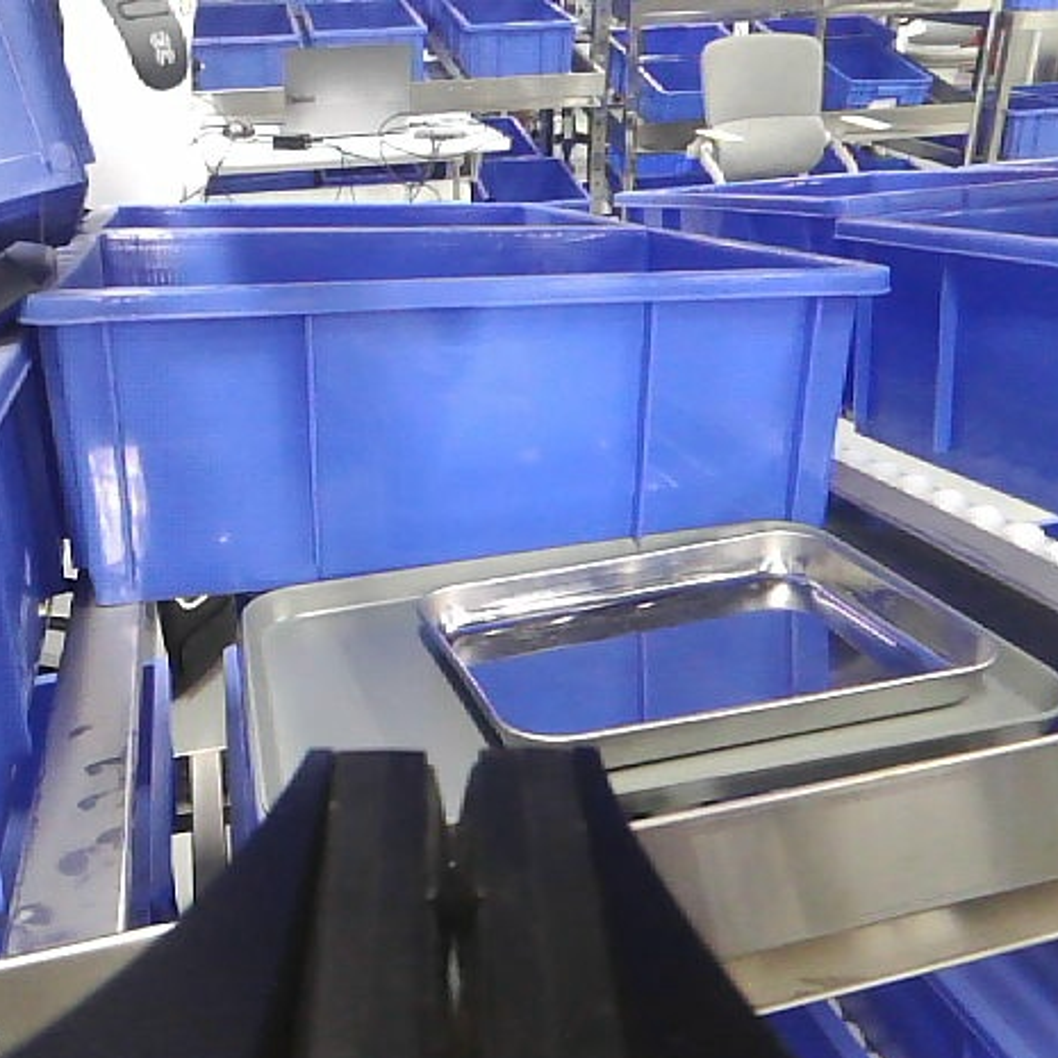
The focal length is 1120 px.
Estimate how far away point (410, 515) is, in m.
0.630
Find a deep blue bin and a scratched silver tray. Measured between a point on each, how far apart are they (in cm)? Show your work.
Deep blue bin: pixel (310, 403), depth ≈ 57.8 cm
Scratched silver tray: pixel (740, 604), depth ≈ 60.4 cm
Difference across the image ≈ 25.1 cm
Depth difference = 60.4 - 57.8 = 2.6 cm
Total distance = sqrt(difference across the image^2 + depth difference^2) = sqrt(25.1^2 + 2.6^2) = 25.2 cm
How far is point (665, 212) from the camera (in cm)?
101.6
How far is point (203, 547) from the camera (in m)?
0.597
